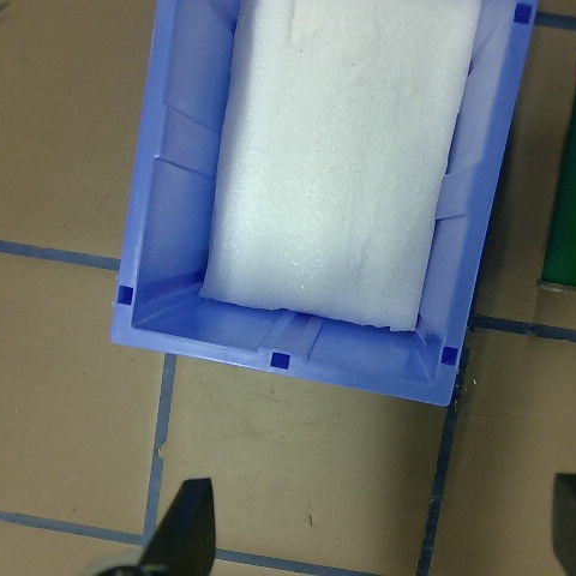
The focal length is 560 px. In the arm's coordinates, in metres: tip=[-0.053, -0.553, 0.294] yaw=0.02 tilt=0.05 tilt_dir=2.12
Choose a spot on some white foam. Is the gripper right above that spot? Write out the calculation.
White foam: pixel (347, 87)
Where the gripper would land: (366, 368)
Offset right in the picture ≈ -0.009 m
Offset up in the picture ≈ 0.189 m
Picture right, in the arm's axes = (cos(yaw), sin(yaw)) = (cos(0.02), sin(0.02)) = (1.000, 0.020)
Picture up, in the arm's axes = (-sin(yaw), cos(yaw)) = (-0.020, 1.000)
Move = offset right × picture right + offset up × picture up = -0.009 × (1.000, 0.020) + 0.189 × (-0.020, 1.000) = (-0.013, 0.189) m
Goal = tip + move = (-0.053, -0.553) + (-0.013, 0.189) = (-0.066, -0.364) m
Length of the move = √((-0.013)² + 0.189²) = 0.189 m
Lined up (within 0.02 m)? 0.189 ≥ 0.02, so no
